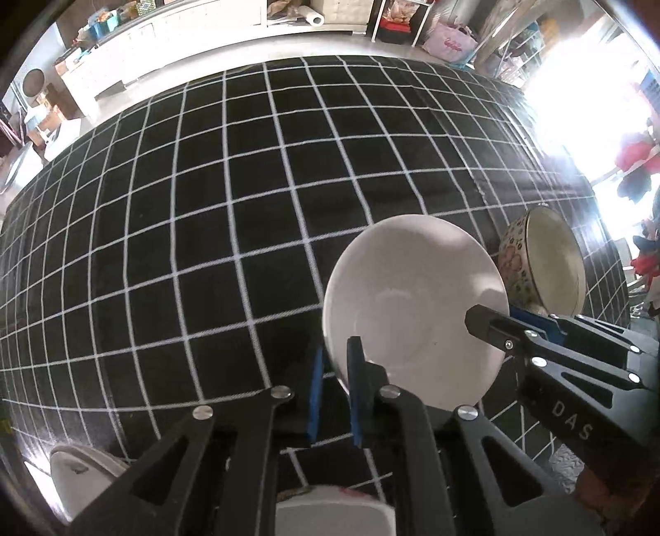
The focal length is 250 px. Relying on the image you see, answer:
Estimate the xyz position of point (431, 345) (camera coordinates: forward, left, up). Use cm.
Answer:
(15.2, -6.4, -4.5)

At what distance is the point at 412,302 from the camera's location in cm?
15.1

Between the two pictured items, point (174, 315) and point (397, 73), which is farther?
point (397, 73)

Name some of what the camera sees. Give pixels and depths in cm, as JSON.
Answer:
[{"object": "checked tablecloth", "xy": [206, 206], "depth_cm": 17.6}, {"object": "plain white bowl", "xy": [417, 305], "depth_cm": 15.3}]

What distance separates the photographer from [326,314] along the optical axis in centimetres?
11.1

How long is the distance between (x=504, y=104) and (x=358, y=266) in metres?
0.439

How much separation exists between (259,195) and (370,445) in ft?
0.586

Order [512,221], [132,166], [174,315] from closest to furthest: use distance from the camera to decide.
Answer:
[174,315]
[132,166]
[512,221]

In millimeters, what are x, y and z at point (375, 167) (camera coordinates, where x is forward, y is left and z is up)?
(203, -37, 94)

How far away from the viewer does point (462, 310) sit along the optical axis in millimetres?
146

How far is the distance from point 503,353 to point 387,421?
0.098 metres

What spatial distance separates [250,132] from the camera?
0.197m

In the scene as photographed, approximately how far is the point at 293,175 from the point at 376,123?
10.8 centimetres

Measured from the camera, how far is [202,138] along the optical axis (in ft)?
0.625

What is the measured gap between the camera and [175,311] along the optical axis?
154mm

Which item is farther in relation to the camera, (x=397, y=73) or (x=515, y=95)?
(x=515, y=95)

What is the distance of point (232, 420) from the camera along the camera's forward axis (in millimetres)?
63

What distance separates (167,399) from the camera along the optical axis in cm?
13.7
